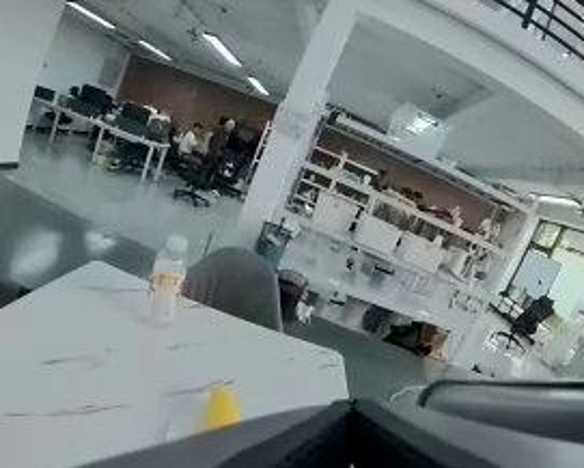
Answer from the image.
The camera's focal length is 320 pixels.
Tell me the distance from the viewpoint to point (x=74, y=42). 16.0 ft
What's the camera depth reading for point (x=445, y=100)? 11.8 ft
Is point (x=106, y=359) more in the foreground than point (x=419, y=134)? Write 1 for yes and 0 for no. 1
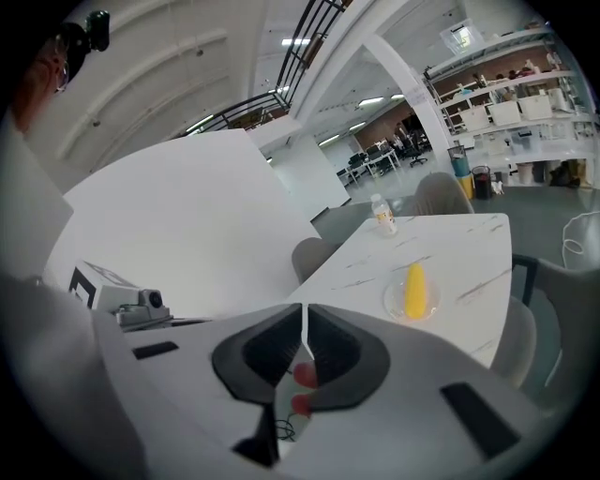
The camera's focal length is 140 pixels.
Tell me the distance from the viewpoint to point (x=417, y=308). 0.8 ft
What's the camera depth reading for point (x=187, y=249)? 2.8 ft
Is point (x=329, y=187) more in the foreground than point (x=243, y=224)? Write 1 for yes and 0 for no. 0
